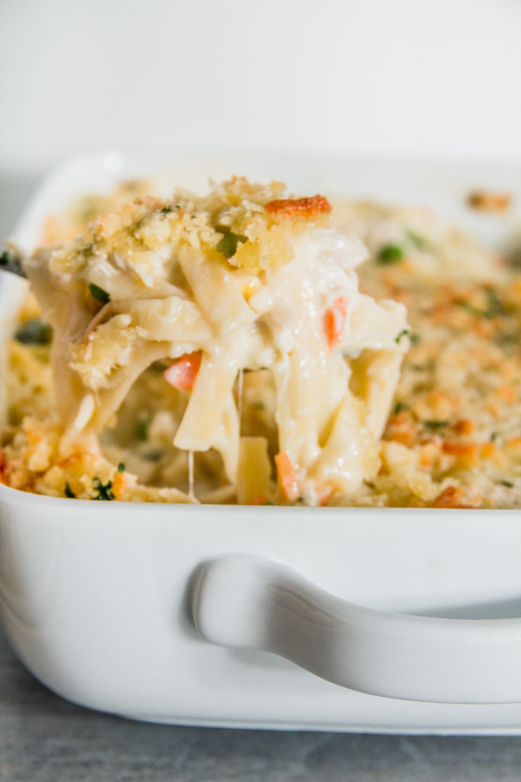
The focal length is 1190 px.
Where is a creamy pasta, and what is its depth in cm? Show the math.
Location: (226, 331)
Opposite edges: (29, 262), (391, 400)
Size in pixels = sqrt((391 - 29)^2 + (400 - 262)^2) = 387 px
True size: about 10.7 cm
Depth = focal length * true size / size in pixels = 1190 * 10.7 / 387 = 32.9 cm
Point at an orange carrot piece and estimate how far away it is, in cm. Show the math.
Location: (335, 321)
Opposite edges: (330, 349), (340, 296)
Size in pixels = sqrt((340 - 330)^2 + (349 - 296)^2) = 54 px
True size: about 1.5 cm
Depth = focal length * true size / size in pixels = 1190 * 1.5 / 54 = 33.1 cm
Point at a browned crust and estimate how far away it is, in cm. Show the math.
Location: (298, 206)
Opposite edges: (265, 208), (330, 206)
Size in pixels = sqrt((330 - 265)^2 + (208 - 206)^2) = 65 px
True size: about 1.7 cm
Depth = focal length * true size / size in pixels = 1190 * 1.7 / 65 = 31.1 cm
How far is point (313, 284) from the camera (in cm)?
32.6
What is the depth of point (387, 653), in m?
0.282
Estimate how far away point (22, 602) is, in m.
0.311
